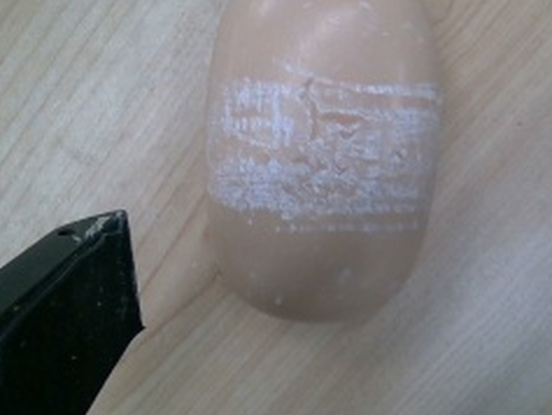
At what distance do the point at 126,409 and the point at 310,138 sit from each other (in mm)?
105

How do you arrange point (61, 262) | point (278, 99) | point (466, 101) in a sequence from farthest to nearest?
point (466, 101), point (278, 99), point (61, 262)

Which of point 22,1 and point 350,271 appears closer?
point 350,271

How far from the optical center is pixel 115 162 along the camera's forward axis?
0.487ft

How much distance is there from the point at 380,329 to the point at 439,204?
4.2cm

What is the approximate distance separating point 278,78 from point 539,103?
0.08 metres

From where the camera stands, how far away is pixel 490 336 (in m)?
0.15

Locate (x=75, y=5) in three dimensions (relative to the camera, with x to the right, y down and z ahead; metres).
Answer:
(-0.053, -0.054, 0.143)

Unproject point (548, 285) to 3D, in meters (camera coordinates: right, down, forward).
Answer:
(0.082, 0.023, 0.143)

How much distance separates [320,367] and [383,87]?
8.6cm

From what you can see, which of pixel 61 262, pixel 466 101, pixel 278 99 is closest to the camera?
pixel 61 262

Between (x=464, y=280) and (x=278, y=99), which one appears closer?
(x=278, y=99)

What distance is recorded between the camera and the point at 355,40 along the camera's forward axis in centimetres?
11.5

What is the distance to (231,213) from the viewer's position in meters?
0.12

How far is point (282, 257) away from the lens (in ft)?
0.41

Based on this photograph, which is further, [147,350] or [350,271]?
[147,350]

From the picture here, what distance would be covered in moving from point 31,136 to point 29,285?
91mm

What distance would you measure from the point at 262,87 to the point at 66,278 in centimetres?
6.2

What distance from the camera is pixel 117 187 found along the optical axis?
0.490 ft

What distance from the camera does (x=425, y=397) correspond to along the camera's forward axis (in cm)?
15.2

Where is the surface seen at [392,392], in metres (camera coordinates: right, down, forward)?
(0.036, 0.058, 0.153)

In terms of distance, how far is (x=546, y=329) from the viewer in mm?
145

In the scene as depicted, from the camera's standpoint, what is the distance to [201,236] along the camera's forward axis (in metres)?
0.15
